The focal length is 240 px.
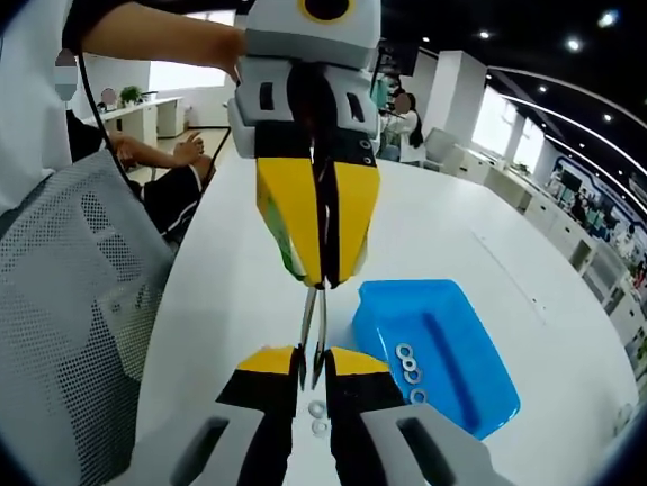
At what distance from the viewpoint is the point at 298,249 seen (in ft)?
0.271

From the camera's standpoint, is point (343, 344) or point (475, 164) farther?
point (475, 164)

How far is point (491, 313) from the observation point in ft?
0.915

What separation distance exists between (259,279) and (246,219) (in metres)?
0.126

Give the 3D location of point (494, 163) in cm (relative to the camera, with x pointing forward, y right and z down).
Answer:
(242.2, 227.3, -103.9)

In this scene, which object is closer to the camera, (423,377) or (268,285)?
(423,377)

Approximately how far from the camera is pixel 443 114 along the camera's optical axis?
3303mm

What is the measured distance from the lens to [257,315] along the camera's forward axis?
0.220 m

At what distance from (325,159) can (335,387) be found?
0.303ft

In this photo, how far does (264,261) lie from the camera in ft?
0.934

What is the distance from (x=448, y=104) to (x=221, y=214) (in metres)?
4.313

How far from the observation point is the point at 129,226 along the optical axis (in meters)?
0.198

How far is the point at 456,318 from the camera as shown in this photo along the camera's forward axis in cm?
22.0

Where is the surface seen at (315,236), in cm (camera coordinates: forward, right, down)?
(8.4, -0.3, -0.2)

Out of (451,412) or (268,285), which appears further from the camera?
(268,285)

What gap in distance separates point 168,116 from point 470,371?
440.4 cm

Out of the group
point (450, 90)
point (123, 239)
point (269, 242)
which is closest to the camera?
point (123, 239)

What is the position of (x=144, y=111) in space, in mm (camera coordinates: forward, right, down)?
(2074, -2301, -1709)

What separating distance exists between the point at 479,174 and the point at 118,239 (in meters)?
3.484

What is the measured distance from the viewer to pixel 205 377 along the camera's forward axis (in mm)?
155

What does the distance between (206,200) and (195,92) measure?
4.455 metres

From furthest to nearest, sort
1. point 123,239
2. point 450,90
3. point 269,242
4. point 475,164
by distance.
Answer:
point 450,90 → point 475,164 → point 269,242 → point 123,239

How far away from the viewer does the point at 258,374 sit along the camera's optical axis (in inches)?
3.00
